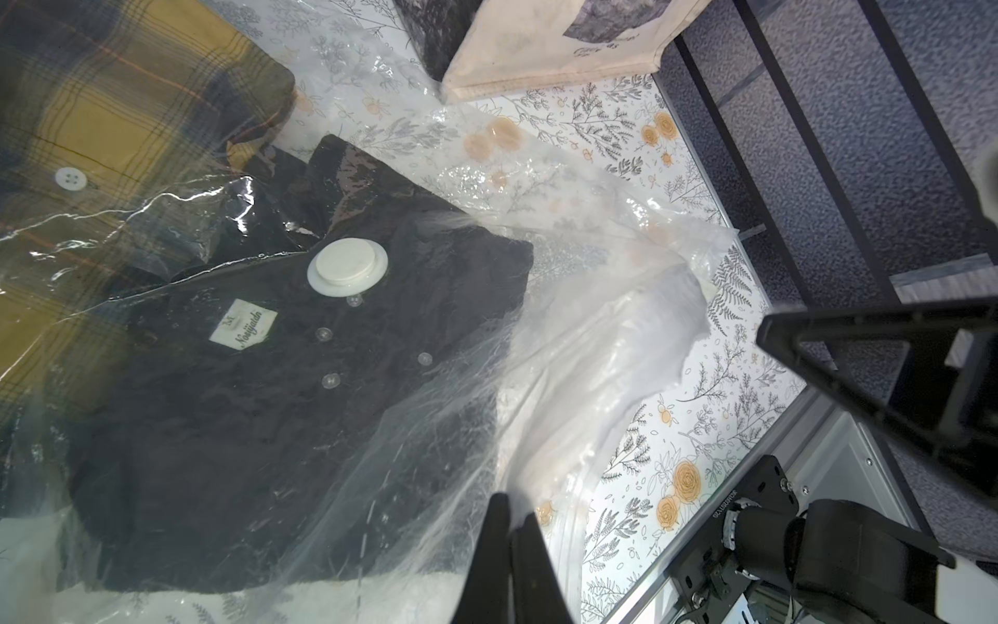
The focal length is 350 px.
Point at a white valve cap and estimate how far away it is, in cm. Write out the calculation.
Pixel: (346, 266)
Endpoints: (310, 285), (384, 248)
Size in pixels = √((384 − 310)² + (285 − 248)²) = 83 px
Actual size ≈ 5.9 cm
Depth = focal length × actual size ÷ size in pixels = 350 × 5.9 ÷ 83 = 24.9 cm
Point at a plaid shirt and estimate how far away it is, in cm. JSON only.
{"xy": [107, 107], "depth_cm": 21.3}
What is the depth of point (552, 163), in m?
0.400
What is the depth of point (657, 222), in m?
0.439
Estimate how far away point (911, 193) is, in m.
0.396
